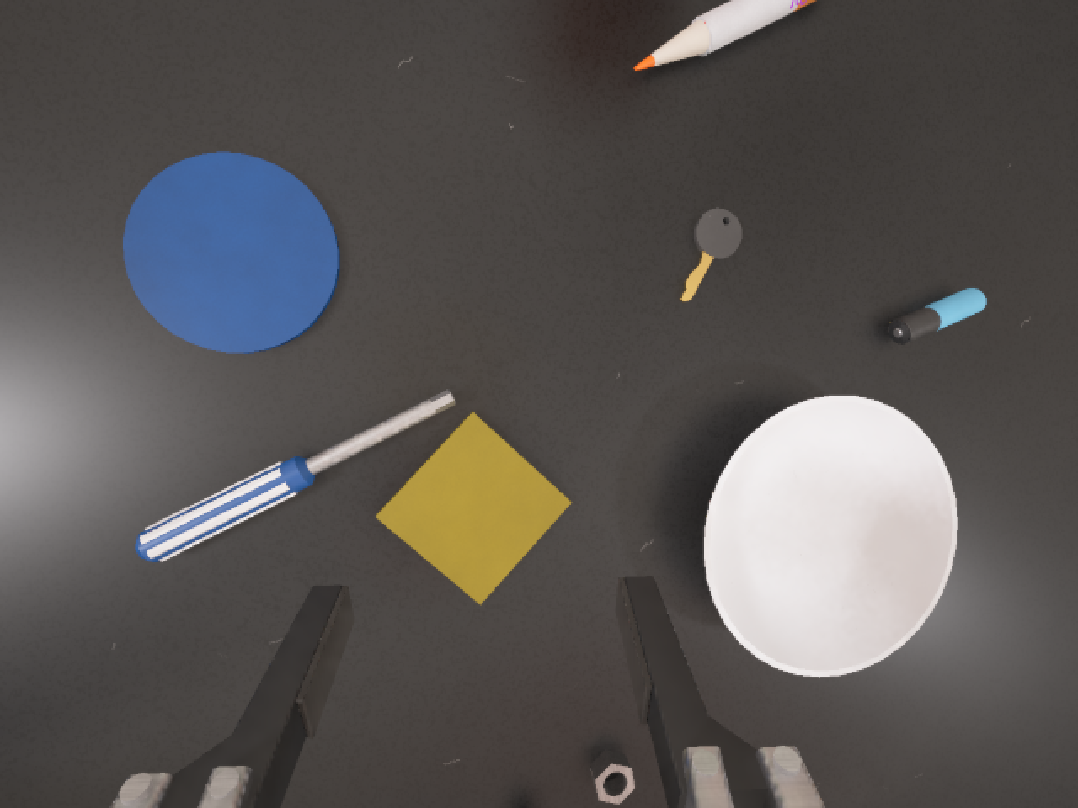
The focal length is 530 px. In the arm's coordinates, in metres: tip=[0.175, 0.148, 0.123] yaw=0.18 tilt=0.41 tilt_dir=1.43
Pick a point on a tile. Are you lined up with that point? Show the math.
Tile: at (474, 509)
Where the gripper would land: (468, 503)
Offset right in the picture ≈ 0.003 m
Offset up in the picture ≈ -0.003 m
Picture right, in the arm's axes = (cos(yaw), sin(yaw)) = (cos(0.18), sin(0.18)) = (0.984, 0.179)
Picture up, in the arm's axes = (-sin(yaw), cos(yaw)) = (-0.179, 0.984)
Move = offset right · picture right + offset up · picture up = 0.003 · (0.984, 0.179) + (-0.003) · (-0.179, 0.984) = (0.003, -0.002) m
Goal = tip + move = (0.175, 0.148) + (0.003, -0.002) = (0.178, 0.146) m
Length of the move = √(0.003² + (-0.002)²) = 0.004 m
Lined up (within 0.02 m)? 0.004 < 0.02, so yes
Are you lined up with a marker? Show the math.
Marker: at (721, 29)
Where the gripper would land: (468, 503)
Offset right in the picture ≈ 0.124 m
Offset up in the picture ≈ 0.221 m
Picture right, in the arm's axes = (cos(yaw), sin(yaw)) = (cos(0.18), sin(0.18)) = (0.984, 0.179)
Picture up, in the arm's axes = (-sin(yaw), cos(yaw)) = (-0.179, 0.984)
Move = offset right · picture right + offset up · picture up = 0.124 · (0.984, 0.179) + 0.221 · (-0.179, 0.984) = (0.082, 0.240) m
Goal = tip + move = (0.175, 0.148) + (0.082, 0.240) = (0.257, 0.388) m
Length of the move = √(0.082² + 0.240²) = 0.254 m
Lined up (within 0.02 m)? 0.254 ≥ 0.02, so no
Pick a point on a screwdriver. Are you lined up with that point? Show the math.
Screwdriver: at (268, 487)
Where the gripper would land: (468, 503)
Offset right in the picture ≈ -0.085 m
Offset up in the picture ≈ 0.015 m
Picture right, in the arm's axes = (cos(yaw), sin(yaw)) = (cos(0.18), sin(0.18)) = (0.984, 0.179)
Picture up, in the arm's axes = (-sin(yaw), cos(yaw)) = (-0.179, 0.984)
Move = offset right · picture right + offset up · picture up = -0.085 · (0.984, 0.179) + 0.015 · (-0.179, 0.984) = (-0.086, 0.000) m
Goal = tip + move = (0.175, 0.148) + (-0.086, 0.000) = (0.089, 0.148) m
Length of the move = √((-0.086)² + 0.000²) = 0.086 m
Lined up (within 0.02 m)? 0.086 ≥ 0.02, so no
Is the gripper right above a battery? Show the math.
Battery: at (937, 315)
Where the gripper would land: (468, 503)
Offset right in the picture ≈ 0.247 m
Offset up in the picture ≈ 0.088 m
Picture right, in the arm's axes = (cos(yaw), sin(yaw)) = (cos(0.18), sin(0.18)) = (0.984, 0.179)
Picture up, in the arm's axes = (-sin(yaw), cos(yaw)) = (-0.179, 0.984)
Move = offset right · picture right + offset up · picture up = 0.247 · (0.984, 0.179) + 0.088 · (-0.179, 0.984) = (0.227, 0.131) m
Goal = tip + move = (0.175, 0.148) + (0.227, 0.131) = (0.402, 0.279) m
Length of the move = √(0.227² + 0.131²) = 0.262 m
Lined up (within 0.02 m)? 0.262 ≥ 0.02, so no
